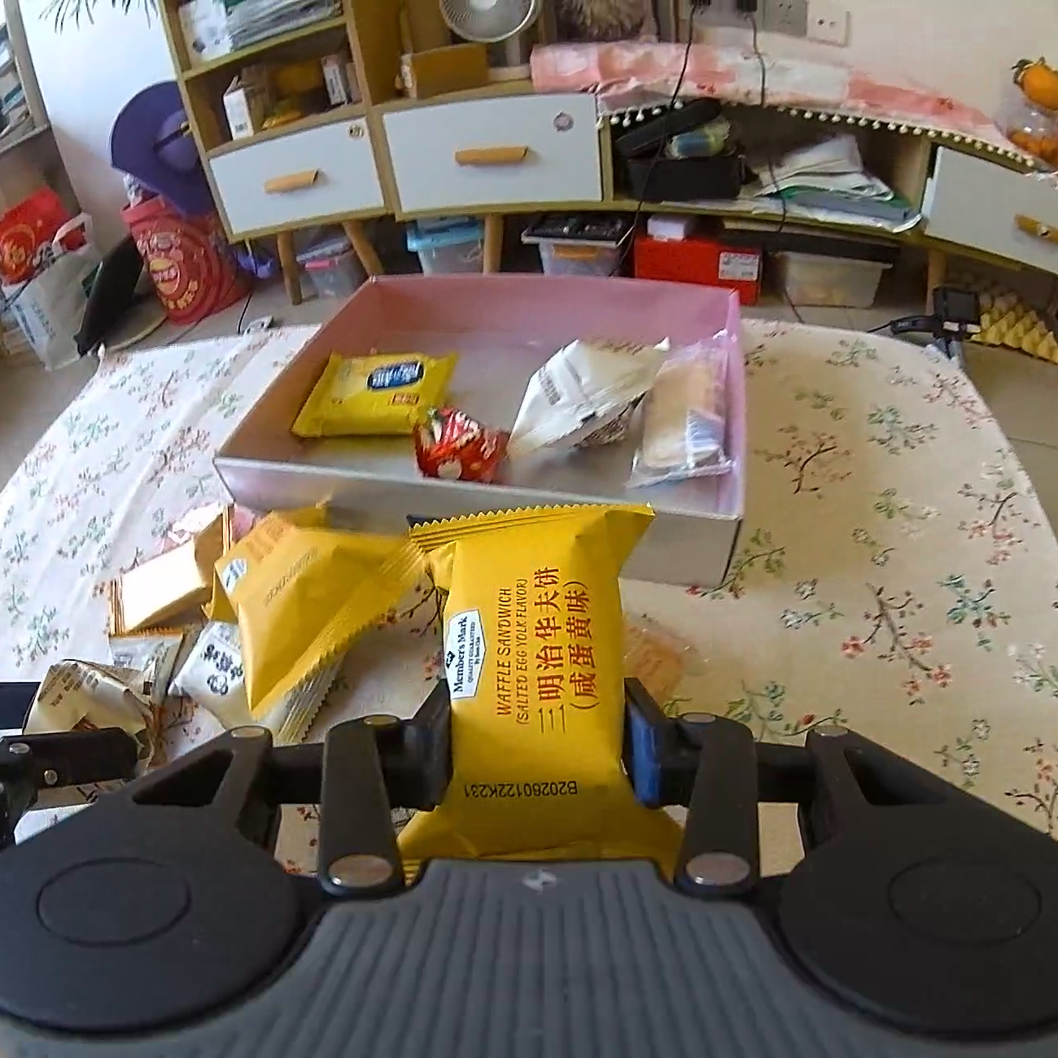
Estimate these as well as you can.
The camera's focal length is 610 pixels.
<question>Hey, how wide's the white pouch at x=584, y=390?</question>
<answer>Approx. 5 cm</answer>
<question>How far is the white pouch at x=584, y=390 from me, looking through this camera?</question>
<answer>Approx. 28 cm</answer>
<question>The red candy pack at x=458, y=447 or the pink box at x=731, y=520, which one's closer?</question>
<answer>The pink box</answer>
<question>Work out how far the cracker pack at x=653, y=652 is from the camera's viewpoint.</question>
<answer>Approx. 22 cm</answer>
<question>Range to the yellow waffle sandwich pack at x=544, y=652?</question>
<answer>Approx. 12 cm</answer>
